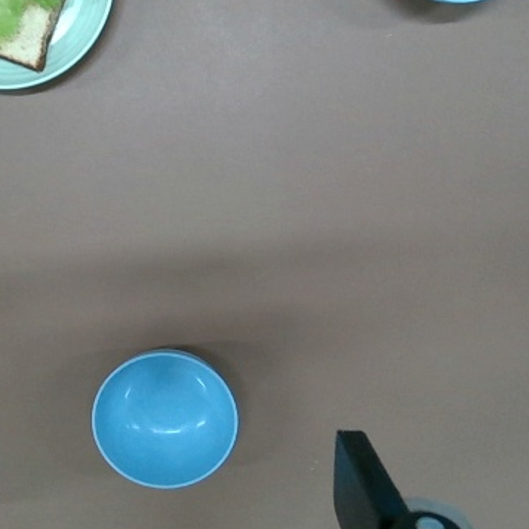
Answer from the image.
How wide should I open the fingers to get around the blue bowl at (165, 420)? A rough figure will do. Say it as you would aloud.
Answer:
Thirteen centimetres.
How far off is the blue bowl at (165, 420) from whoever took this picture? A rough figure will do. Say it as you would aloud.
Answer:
Fifty-seven centimetres.
